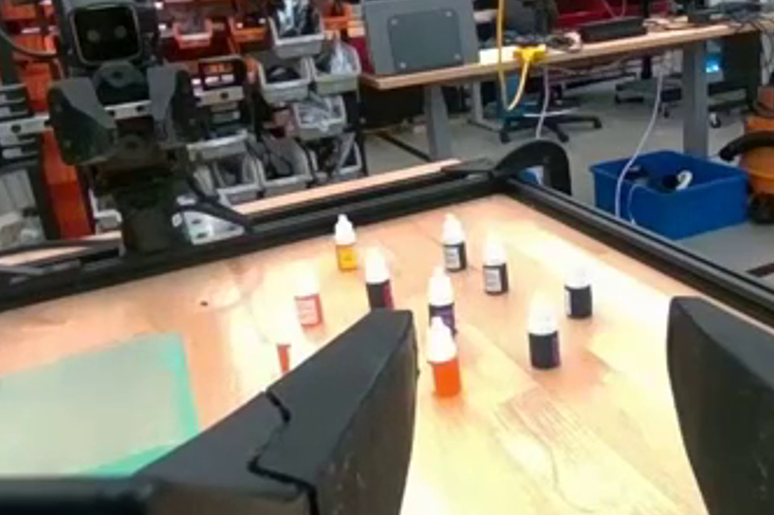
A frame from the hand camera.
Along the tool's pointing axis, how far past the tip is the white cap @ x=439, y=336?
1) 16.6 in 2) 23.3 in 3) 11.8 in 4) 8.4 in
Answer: 3
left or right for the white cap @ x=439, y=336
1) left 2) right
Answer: 1
